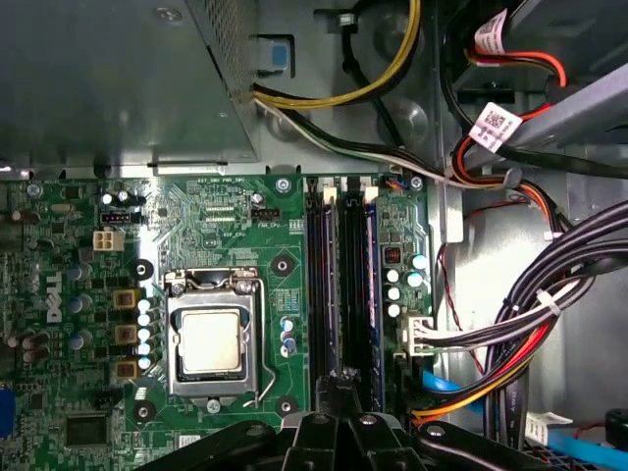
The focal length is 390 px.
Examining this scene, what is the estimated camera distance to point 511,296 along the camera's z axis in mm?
173

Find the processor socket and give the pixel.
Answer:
(211, 339)

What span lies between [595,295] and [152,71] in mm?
267

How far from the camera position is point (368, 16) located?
0.230m

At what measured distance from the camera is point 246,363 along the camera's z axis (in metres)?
0.204

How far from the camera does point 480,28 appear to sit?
0.542ft

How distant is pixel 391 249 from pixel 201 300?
0.104 m

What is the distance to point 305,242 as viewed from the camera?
0.692 feet

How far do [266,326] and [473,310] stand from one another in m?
0.123

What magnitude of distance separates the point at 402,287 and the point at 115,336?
15.4cm

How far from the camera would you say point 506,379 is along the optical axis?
0.531 ft

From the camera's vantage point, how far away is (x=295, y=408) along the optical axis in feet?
0.682

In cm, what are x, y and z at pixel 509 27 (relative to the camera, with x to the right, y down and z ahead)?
(8.2, -8.9, 16.0)

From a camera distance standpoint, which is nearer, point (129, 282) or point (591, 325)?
point (129, 282)

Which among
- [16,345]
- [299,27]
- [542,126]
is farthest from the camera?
[299,27]

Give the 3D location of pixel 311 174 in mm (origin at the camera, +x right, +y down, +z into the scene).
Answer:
(-1, -37, 215)

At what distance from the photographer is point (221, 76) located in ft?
0.379
